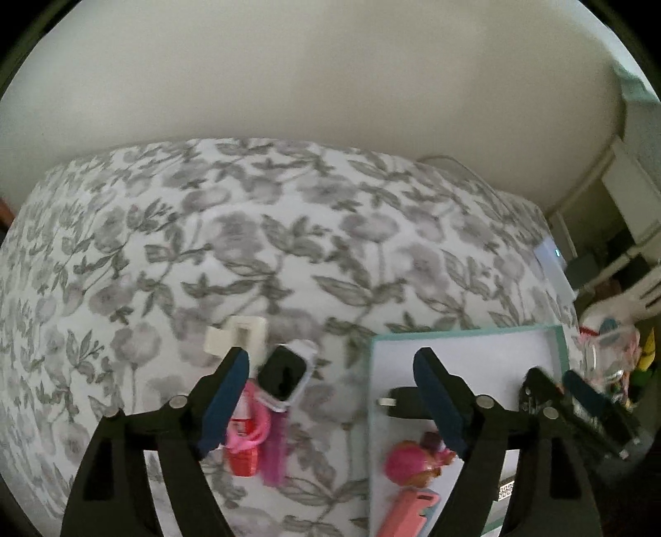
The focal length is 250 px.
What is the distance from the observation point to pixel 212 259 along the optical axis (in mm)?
250

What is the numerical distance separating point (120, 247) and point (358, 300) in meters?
0.301

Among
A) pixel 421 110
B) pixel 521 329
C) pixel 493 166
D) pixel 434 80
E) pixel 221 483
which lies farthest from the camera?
pixel 493 166

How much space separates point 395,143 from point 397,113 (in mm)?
58

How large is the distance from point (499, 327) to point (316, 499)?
276mm

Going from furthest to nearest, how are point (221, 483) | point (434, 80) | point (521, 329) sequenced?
point (434, 80)
point (521, 329)
point (221, 483)

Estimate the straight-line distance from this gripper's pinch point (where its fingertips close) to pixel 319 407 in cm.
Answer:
10.3

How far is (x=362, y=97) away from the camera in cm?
30.6

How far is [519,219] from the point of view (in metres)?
0.358

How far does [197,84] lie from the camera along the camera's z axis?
0.884 feet

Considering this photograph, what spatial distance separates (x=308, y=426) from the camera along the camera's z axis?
0.195 m

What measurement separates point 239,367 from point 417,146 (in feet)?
1.401

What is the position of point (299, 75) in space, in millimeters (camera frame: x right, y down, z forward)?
(-44, -305, 277)

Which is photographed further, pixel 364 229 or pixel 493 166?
pixel 493 166

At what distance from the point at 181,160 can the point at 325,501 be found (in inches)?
18.56

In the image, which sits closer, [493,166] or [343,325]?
[343,325]

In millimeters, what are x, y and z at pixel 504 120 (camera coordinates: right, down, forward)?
(298, -279, 289)

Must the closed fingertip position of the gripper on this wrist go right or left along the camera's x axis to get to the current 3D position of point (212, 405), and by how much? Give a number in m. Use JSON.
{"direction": "left", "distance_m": 0.038}

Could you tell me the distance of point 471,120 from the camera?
308 millimetres

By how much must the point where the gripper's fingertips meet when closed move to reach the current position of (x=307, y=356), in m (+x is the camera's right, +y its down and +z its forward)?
(-0.016, 0.019, 0.054)

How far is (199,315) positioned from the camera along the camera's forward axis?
22.4cm

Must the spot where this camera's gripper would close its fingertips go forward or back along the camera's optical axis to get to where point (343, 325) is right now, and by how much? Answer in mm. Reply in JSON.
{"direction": "forward", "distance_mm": 107}

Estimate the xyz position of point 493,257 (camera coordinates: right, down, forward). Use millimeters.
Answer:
(231, -38, 303)

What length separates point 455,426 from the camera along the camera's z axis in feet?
0.220

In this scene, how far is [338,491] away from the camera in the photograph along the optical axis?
0.170 metres

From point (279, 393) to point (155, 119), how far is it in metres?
0.491
